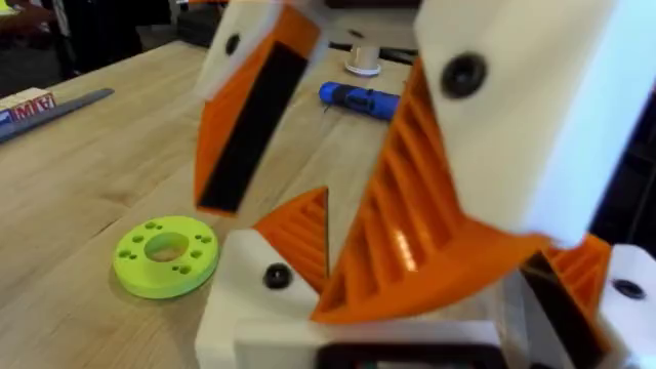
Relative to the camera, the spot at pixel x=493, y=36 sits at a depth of 8 centimetres.
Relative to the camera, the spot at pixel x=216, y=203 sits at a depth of 18 centimetres.
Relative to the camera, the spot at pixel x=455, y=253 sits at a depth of 9 centimetres.
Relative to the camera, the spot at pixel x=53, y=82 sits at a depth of 250 centimetres.
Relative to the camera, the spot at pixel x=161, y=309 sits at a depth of 31 centimetres.
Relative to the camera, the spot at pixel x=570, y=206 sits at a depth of 8 centimetres.
